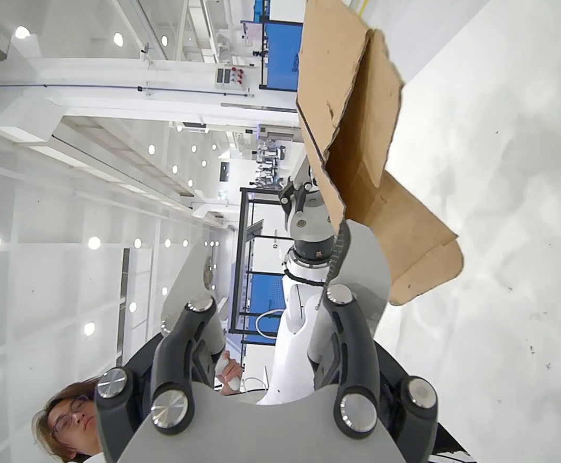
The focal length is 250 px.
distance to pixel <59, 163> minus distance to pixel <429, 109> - 2.7 meters.
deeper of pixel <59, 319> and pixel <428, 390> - Pixel <59, 319>.
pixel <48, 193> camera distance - 3.0 meters.
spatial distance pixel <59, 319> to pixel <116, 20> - 4.3 meters.
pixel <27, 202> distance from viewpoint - 2.8 meters.
